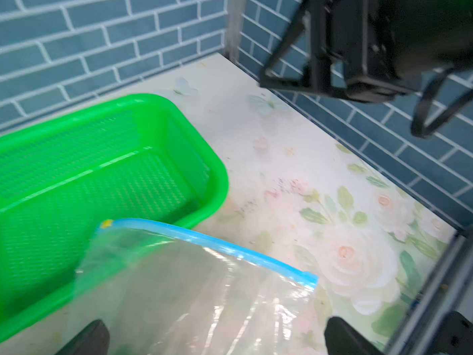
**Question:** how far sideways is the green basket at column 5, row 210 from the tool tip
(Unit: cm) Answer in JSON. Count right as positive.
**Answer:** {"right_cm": -33.8}

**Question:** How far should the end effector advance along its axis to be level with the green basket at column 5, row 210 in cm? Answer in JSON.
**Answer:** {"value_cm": 25.0}

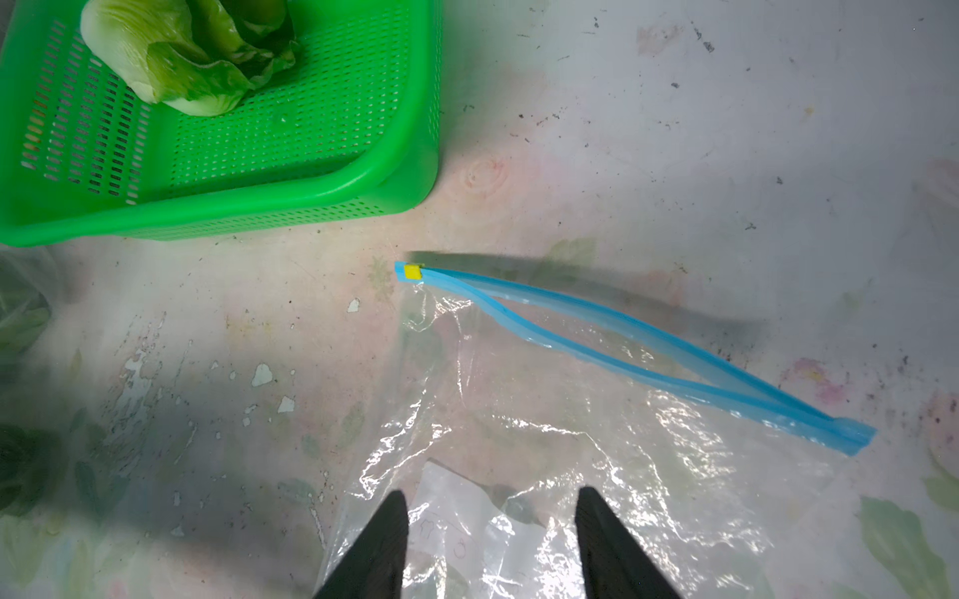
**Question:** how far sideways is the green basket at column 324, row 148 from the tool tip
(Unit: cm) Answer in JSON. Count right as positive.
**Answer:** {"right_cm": -14.3}

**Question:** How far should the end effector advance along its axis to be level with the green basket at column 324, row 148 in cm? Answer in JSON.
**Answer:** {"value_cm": 26.2}

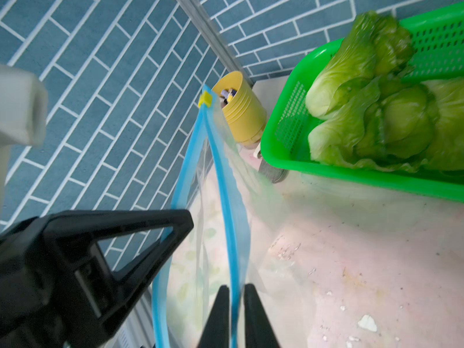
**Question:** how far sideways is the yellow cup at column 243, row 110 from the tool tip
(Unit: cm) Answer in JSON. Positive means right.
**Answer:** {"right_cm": 2.3}

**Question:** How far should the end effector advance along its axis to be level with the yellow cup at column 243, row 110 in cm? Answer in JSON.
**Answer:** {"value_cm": 39.7}

